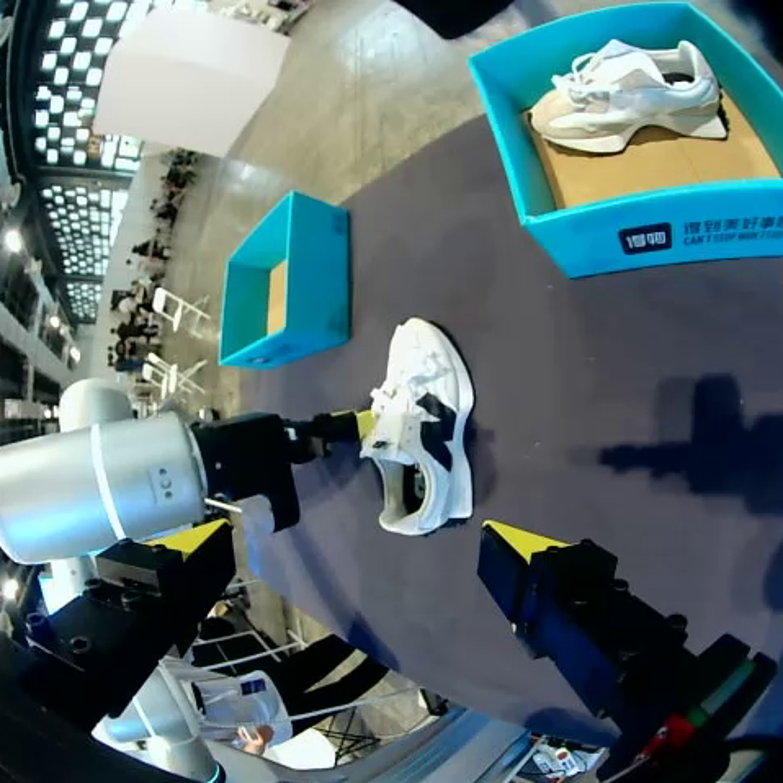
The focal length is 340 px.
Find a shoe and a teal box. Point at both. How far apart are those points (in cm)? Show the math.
Shoe: pixel (424, 399), depth ≈ 42.2 cm
Teal box: pixel (304, 229), depth ≈ 58.6 cm
Difference across the image ≈ 37.0 cm
Depth difference = 58.6 - 42.2 = 16.4 cm
Straight-line distance = sqrt(difference across the image^2 + depth difference^2) = sqrt(37.0^2 + 16.4^2) = 40.5 cm
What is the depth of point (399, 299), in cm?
54.6
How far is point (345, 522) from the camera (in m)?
0.639
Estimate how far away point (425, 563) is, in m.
0.487
